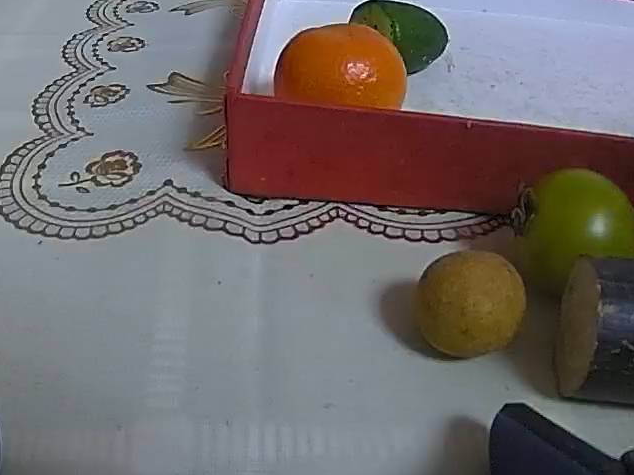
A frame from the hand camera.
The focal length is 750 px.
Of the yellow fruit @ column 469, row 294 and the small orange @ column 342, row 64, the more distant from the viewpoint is the small orange.
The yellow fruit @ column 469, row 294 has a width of 1.0 inches.
